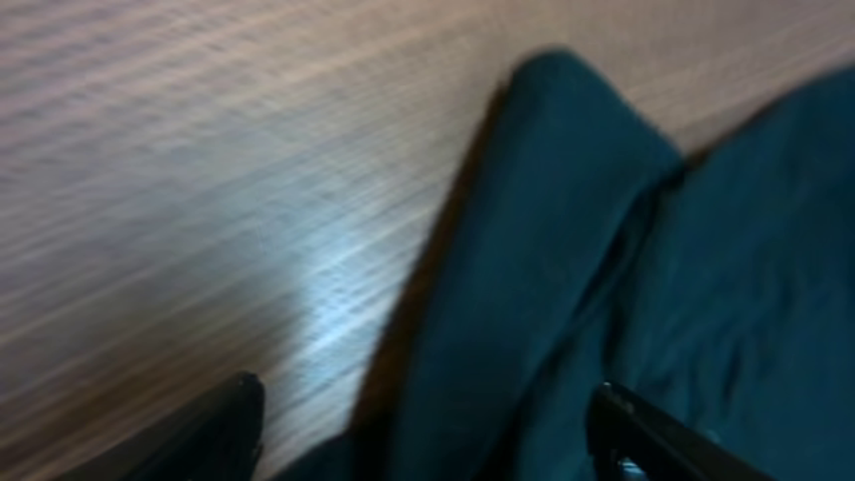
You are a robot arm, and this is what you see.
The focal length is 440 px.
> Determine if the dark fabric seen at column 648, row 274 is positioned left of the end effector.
No.
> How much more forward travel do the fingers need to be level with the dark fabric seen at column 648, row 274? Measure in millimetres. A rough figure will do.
62
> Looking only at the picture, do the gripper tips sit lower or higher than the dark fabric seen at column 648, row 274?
Lower.
